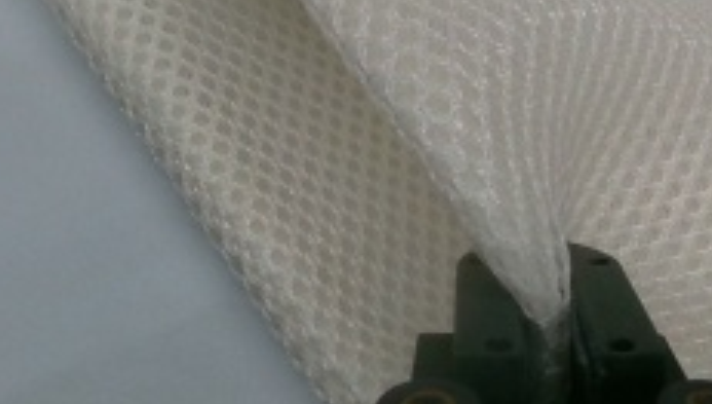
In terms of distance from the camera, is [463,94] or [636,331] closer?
[636,331]

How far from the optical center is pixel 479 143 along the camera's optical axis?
0.310ft

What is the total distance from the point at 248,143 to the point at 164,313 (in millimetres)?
35

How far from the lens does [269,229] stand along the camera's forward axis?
0.365 ft

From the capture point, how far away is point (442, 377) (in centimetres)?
7.9

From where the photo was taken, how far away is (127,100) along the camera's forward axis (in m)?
0.123

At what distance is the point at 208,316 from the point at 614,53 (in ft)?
0.315

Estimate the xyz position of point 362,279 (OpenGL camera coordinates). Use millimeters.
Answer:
(1, -12, -108)

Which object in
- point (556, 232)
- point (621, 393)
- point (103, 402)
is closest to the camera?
point (621, 393)

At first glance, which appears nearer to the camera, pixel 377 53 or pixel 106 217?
pixel 377 53

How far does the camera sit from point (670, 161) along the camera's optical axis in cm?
13.1

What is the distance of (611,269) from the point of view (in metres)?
0.091

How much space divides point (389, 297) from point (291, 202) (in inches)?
0.93

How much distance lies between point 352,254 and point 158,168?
0.037 m

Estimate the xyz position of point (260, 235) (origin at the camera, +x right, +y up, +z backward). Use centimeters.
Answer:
(-1.5, -0.6, -11.0)

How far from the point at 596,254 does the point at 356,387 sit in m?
0.041

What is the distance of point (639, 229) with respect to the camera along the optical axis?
121 mm

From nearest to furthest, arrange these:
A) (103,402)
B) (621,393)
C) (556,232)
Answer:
(621,393) → (556,232) → (103,402)

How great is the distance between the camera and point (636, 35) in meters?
0.144

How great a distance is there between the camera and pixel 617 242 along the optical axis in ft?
0.391

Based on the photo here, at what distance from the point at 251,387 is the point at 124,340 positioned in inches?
0.98

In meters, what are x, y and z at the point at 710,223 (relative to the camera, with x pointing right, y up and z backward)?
(0.070, -0.004, -0.123)

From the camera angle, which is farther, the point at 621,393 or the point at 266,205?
the point at 266,205
